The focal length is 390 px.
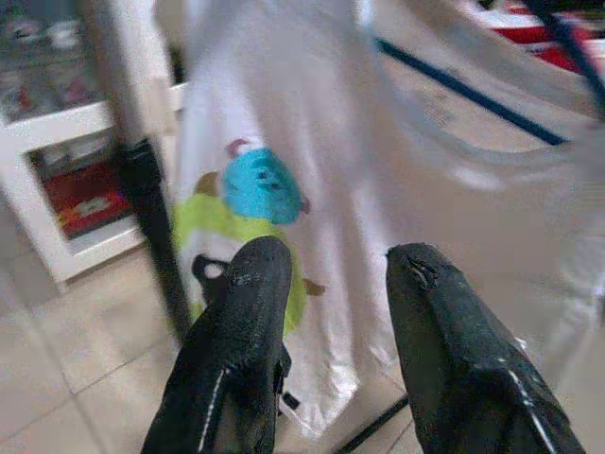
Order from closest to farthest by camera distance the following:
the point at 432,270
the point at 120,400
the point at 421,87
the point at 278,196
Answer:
1. the point at 432,270
2. the point at 421,87
3. the point at 278,196
4. the point at 120,400

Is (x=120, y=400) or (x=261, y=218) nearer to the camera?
(x=261, y=218)

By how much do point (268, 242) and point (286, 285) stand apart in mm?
11

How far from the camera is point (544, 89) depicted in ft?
0.739

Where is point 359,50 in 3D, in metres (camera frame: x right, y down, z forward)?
(0.037, -0.120, 0.262)

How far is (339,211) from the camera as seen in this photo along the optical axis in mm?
343

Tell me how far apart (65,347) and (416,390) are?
1020mm

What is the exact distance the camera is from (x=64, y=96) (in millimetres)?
882

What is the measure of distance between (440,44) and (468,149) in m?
0.070

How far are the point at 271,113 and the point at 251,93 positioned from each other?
0.078 feet

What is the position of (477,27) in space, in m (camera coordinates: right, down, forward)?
(0.101, -0.117, 0.225)

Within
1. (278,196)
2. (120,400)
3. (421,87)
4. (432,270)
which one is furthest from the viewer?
(120,400)

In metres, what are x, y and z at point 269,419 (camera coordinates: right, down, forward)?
(-0.007, 0.036, 0.072)

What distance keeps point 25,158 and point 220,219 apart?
750mm

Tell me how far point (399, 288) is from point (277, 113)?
26.7 cm

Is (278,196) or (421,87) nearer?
(421,87)

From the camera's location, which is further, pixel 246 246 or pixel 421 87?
pixel 421 87

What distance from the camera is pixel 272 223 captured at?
382 mm

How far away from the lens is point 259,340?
65 mm

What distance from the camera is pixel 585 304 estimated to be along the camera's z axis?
0.877ft

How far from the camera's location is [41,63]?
83.8 centimetres

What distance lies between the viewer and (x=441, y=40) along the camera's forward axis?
9.45 inches

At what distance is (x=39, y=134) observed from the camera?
0.875 m
